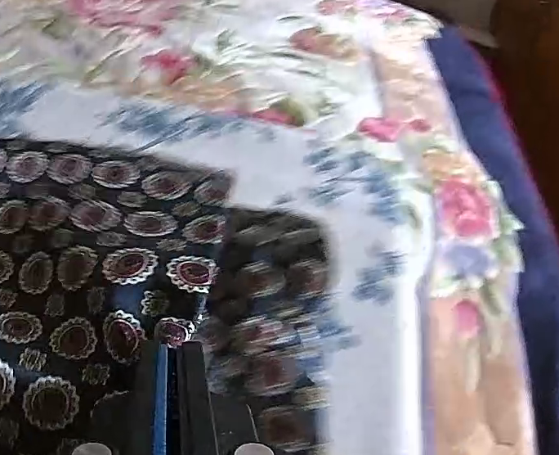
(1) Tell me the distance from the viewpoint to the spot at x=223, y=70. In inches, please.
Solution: Around 32.8 inches
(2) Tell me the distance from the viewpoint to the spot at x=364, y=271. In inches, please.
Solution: Around 8.7 inches
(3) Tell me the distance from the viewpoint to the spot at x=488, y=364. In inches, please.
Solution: Around 21.5 inches
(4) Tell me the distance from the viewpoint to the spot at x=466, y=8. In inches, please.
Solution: Around 72.7 inches
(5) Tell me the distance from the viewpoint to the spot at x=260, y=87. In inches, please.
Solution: Around 32.1 inches
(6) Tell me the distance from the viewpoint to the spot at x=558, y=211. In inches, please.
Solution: Around 53.4 inches
